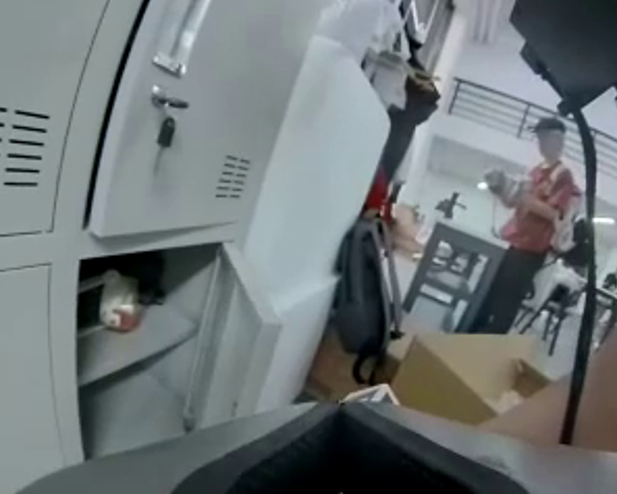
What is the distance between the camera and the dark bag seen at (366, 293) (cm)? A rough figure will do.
96 centimeters from the camera.
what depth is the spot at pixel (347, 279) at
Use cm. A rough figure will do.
About 96 centimeters.
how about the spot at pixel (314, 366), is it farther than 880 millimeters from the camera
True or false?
True.
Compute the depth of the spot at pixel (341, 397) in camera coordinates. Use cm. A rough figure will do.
Approximately 110 centimeters.
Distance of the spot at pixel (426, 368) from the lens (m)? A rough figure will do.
The camera is 0.88 meters from the spot at pixel (426, 368).
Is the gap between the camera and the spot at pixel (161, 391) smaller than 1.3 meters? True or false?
True.
